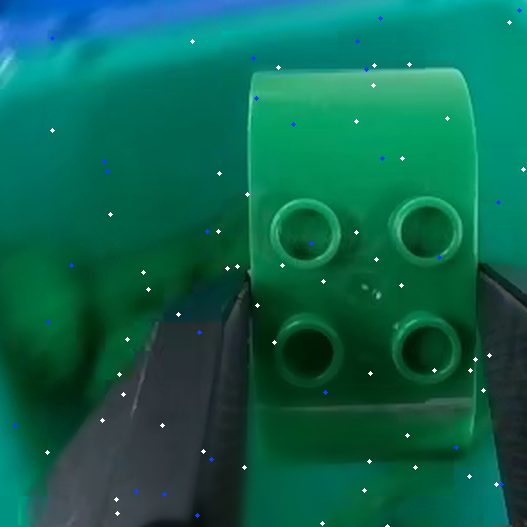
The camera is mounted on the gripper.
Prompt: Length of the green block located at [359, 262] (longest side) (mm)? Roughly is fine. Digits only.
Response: 53

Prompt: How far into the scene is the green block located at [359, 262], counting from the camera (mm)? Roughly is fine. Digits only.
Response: 94

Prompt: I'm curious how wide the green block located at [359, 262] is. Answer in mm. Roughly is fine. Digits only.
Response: 29

